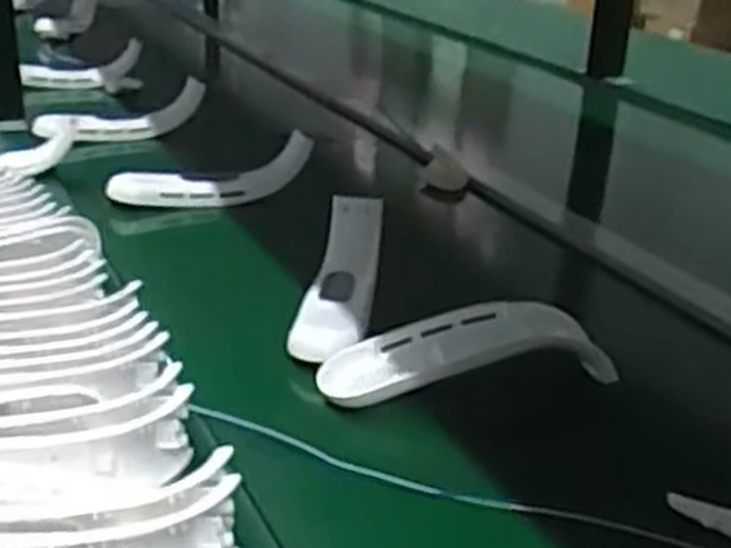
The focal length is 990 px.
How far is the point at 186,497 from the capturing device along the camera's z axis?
0.450 meters

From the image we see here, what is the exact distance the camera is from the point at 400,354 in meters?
0.668

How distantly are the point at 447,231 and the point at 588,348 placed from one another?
3.279 ft

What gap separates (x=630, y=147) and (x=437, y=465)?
3.214ft

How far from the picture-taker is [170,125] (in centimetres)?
121.9

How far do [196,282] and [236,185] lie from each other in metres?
0.106

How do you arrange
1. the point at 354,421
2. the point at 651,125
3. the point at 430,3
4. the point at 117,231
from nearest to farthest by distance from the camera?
the point at 354,421 → the point at 117,231 → the point at 651,125 → the point at 430,3

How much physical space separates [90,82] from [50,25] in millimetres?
423

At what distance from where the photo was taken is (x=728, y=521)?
0.514 meters

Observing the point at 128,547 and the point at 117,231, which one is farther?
the point at 117,231

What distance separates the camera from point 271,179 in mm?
1004

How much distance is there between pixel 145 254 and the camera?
0.977 m

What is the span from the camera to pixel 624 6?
5.583 feet

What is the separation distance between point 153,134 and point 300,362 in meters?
0.619

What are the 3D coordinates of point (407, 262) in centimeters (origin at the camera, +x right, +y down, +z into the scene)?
(6.9, -1.9, 164.2)

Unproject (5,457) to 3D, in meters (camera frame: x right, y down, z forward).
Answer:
(-0.173, 0.088, 0.471)

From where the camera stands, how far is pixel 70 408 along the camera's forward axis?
0.512 m

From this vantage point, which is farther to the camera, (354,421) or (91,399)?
(354,421)

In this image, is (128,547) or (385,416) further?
(385,416)

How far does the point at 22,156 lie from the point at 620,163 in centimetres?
91.4

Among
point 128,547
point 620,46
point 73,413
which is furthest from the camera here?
point 620,46

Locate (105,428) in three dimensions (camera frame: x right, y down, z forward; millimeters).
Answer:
(-132, 79, 501)

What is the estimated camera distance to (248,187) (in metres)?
0.999
